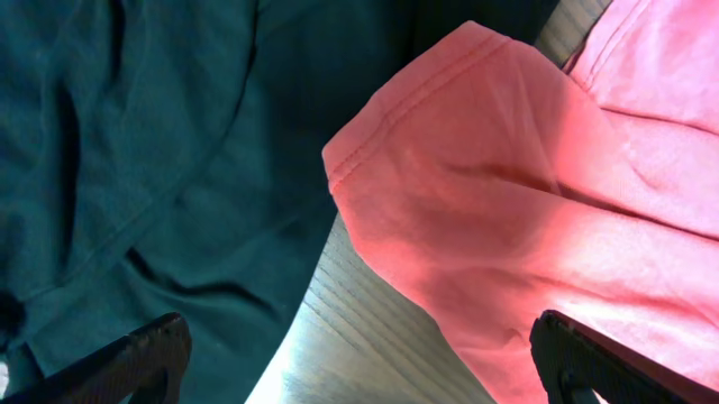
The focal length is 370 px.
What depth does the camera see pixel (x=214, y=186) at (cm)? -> around 18.8cm
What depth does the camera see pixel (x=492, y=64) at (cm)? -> around 18.2cm
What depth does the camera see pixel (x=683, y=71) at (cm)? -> around 22.7cm
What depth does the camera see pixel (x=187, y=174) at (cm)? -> around 18.2cm
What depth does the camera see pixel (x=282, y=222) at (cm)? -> around 19.4cm
